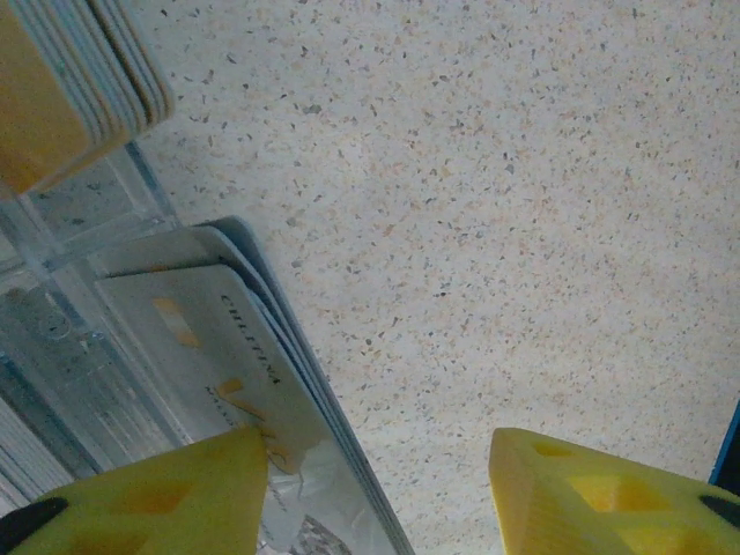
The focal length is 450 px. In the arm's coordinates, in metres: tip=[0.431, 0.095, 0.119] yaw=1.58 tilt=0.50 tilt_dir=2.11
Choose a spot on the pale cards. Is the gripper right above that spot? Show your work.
Pale cards: pixel (232, 348)
Spot straight below the gripper: (378, 450)
Offset right in the picture: about -0.027 m
Offset up in the picture: about 0.025 m
Picture right, in the arm's axes = (cos(yaw), sin(yaw)) = (cos(1.58), sin(1.58)) = (-0.009, 1.000)
Picture up, in the arm's axes = (-sin(yaw), cos(yaw)) = (-1.000, -0.009)
Move = offset right * picture right + offset up * picture up = -0.027 * (-0.009, 1.000) + 0.025 * (-1.000, -0.009) = (-0.025, -0.027) m
Goal = tip + move = (0.431, 0.095) + (-0.025, -0.027) = (0.406, 0.068) m
Length of the move = sqrt((-0.025)^2 + (-0.027)^2) = 0.037 m
Lined up (within 0.02 m)? 0.037 >= 0.02, so no
